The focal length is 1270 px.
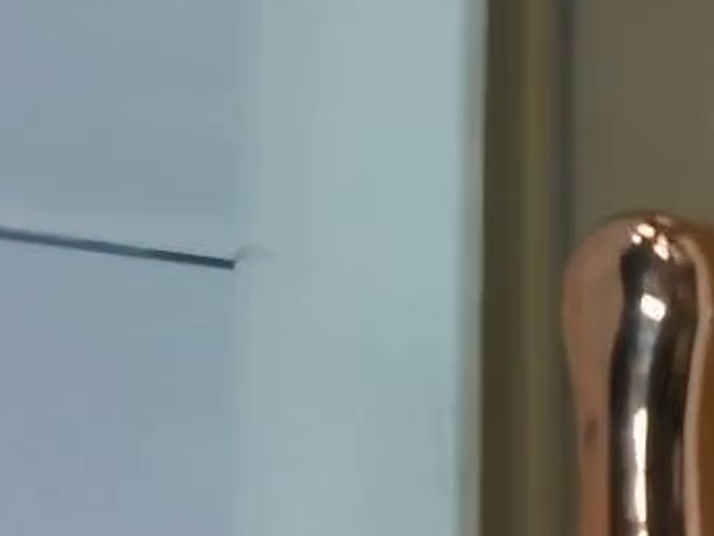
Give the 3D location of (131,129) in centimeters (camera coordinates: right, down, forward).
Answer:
(-6.8, -4.1, 39.1)

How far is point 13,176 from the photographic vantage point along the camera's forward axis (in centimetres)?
36.9

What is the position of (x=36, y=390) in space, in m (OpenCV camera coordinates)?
(-0.092, 0.035, 0.367)

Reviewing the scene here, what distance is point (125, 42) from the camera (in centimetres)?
38.5

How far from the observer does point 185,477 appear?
40.1 cm

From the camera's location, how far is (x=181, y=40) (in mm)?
397

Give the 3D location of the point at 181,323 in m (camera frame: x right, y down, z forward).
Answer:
(-0.054, 0.017, 0.392)

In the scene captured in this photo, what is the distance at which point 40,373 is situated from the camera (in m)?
0.367

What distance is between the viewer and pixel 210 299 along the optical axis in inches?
15.66

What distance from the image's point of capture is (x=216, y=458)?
0.407 m

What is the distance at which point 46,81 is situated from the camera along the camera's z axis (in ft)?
1.220

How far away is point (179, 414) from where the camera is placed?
1.299ft
